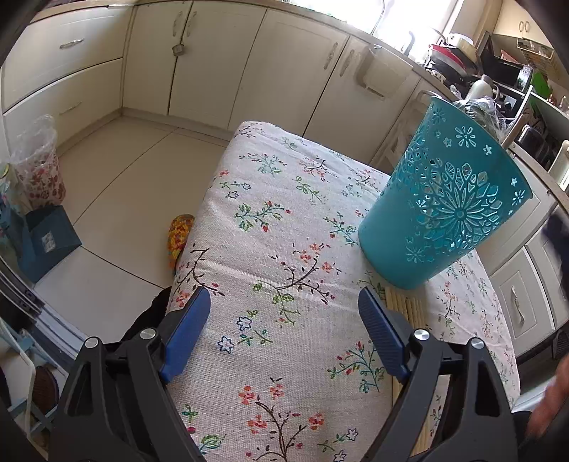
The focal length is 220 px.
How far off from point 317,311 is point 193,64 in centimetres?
112.0

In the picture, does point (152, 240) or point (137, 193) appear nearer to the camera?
point (152, 240)

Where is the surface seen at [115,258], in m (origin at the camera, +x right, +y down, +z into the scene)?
(-0.481, 0.079, 0.491)

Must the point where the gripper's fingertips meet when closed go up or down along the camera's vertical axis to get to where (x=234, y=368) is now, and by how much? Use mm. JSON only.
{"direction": "down", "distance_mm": 41}

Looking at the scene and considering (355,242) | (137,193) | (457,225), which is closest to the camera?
(457,225)

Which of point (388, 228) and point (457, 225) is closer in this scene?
point (457, 225)

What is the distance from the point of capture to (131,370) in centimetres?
4.7

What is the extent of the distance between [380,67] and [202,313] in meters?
0.912

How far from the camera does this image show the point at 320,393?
0.105m

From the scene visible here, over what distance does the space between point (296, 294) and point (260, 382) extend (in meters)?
0.066

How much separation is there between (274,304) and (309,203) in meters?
0.119

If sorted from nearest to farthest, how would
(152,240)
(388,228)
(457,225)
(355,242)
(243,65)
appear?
(457,225), (388,228), (355,242), (152,240), (243,65)

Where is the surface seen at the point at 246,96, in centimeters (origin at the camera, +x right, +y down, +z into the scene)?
(-16.9, -62.1, 86.3)

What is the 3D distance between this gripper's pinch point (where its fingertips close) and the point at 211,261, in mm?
51

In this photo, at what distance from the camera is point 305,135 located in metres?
0.980

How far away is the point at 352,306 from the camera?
157 mm

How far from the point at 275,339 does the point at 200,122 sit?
3.743ft

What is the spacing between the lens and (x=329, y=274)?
171 millimetres

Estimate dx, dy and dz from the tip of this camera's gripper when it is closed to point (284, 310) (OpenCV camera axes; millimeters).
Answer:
(1, 17, 7)

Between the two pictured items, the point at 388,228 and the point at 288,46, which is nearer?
the point at 388,228

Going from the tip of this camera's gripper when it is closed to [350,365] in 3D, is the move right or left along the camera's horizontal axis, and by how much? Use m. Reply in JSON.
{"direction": "right", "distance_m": 0.046}

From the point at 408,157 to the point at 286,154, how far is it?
158 millimetres

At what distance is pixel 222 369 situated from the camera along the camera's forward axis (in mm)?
98

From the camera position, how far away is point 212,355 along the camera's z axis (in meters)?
0.101

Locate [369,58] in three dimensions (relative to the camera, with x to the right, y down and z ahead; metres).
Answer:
(0.338, -0.676, 0.607)

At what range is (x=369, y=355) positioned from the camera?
0.133m

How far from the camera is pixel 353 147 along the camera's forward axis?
3.214ft
